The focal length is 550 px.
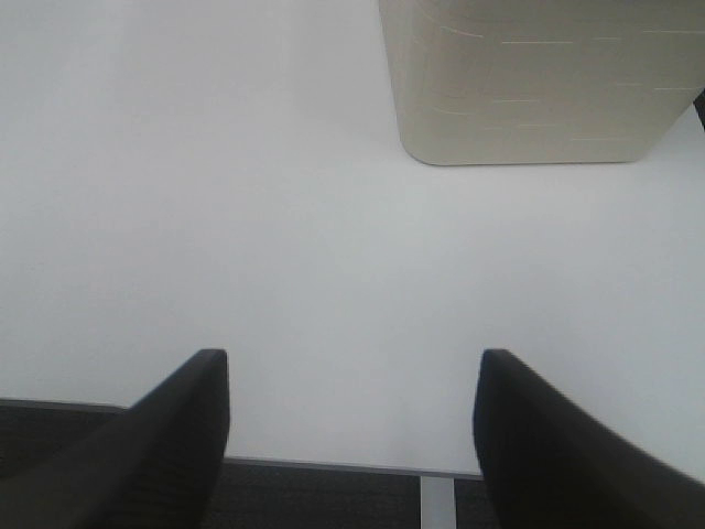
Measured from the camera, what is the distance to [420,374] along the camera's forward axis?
358mm

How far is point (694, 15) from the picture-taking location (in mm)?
331

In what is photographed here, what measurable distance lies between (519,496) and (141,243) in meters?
0.367

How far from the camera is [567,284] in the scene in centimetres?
40.2

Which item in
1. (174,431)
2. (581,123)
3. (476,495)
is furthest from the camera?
(581,123)

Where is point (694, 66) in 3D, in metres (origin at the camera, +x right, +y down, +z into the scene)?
(0.227, -0.119, 0.370)

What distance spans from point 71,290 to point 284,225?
0.155m

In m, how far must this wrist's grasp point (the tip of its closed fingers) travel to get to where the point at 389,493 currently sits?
0.240

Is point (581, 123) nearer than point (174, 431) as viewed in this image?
No

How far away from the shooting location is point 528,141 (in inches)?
17.15

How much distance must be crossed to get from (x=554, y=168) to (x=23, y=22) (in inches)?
21.07

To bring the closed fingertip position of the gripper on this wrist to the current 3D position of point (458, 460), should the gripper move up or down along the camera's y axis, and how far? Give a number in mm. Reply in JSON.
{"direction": "down", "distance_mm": 96}

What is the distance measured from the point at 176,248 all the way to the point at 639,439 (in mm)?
333

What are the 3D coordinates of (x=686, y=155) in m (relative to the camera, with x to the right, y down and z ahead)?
(0.291, -0.078, 0.485)

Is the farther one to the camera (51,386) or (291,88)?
(291,88)

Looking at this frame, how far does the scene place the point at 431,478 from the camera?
0.330 metres

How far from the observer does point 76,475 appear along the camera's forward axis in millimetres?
71

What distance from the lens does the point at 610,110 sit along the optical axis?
0.407 m

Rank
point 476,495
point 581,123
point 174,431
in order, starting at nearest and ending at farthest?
point 174,431 < point 476,495 < point 581,123

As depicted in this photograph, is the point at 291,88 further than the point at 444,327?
Yes

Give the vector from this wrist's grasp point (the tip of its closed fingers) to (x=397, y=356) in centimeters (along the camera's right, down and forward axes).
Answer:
(2.9, 4.2, 24.4)

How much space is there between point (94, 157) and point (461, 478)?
372 mm

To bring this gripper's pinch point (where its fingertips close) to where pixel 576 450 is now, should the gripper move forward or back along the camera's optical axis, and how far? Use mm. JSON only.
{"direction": "back", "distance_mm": 41}

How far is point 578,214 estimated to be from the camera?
44.2cm

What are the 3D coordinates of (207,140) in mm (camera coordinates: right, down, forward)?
(-125, -90, 475)

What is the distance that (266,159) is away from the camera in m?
0.465
